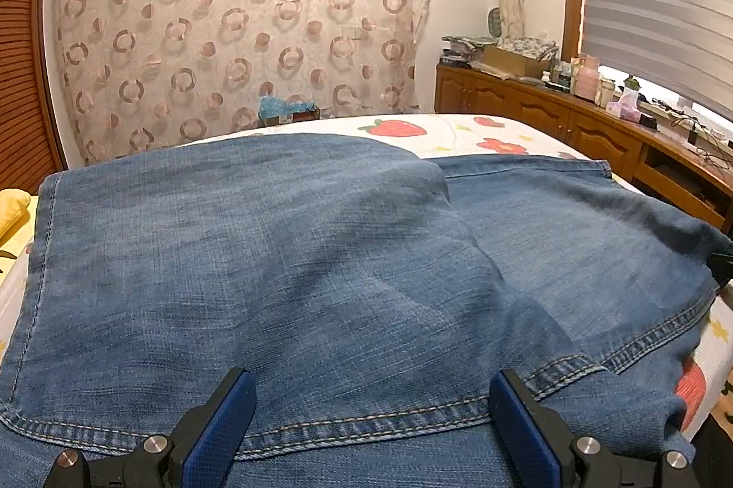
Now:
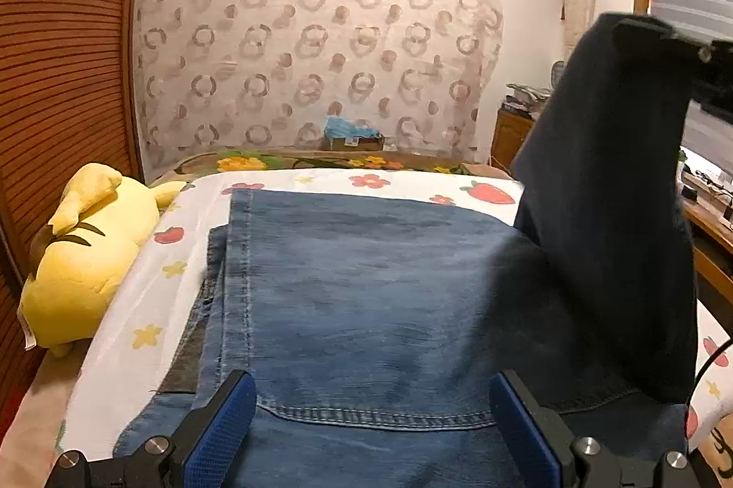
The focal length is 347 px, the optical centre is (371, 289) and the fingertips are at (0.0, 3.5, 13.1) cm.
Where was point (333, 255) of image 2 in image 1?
[132, 223]
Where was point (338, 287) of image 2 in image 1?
[127, 262]
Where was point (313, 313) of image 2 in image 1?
[94, 299]
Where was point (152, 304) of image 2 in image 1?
[7, 319]
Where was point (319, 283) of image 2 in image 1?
[106, 261]
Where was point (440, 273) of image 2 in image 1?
[262, 216]
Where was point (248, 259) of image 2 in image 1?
[47, 250]
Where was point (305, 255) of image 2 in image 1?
[101, 231]
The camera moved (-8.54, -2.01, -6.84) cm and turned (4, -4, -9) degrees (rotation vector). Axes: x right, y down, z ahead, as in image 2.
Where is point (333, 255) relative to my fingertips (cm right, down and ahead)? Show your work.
Match in image 1: (132, 223)
Lens distortion: too large to triangulate
Depth: about 23.3 cm
Right of the camera = (x - centre x) * depth / focal length = (333 - 371) * 23.3 / 347 = -2.6 cm
Down from the camera = (y - centre y) * depth / focal length = (255 - 289) * 23.3 / 347 = -2.3 cm
From the fingertips = (right, down, depth) - fingertips = (-2.6, -2.3, 23.3) - (0.0, 3.5, 13.1) = (-2.6, -5.8, 10.2) cm
If I closed now, would that point be between the fingertips? no
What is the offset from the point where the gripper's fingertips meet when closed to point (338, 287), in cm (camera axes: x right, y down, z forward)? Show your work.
Match in image 1: (127, 262)
Lens distortion: too large to triangulate
Depth: about 21.5 cm
Right of the camera = (x - centre x) * depth / focal length = (338 - 371) * 21.5 / 347 = -2.0 cm
Down from the camera = (y - centre y) * depth / focal length = (287 - 289) * 21.5 / 347 = -0.1 cm
From the fingertips = (right, down, depth) - fingertips = (-2.0, -0.1, 21.5) - (0.0, 3.5, 13.1) = (-2.0, -3.6, 8.4) cm
If I closed now, would that point be between the fingertips? no
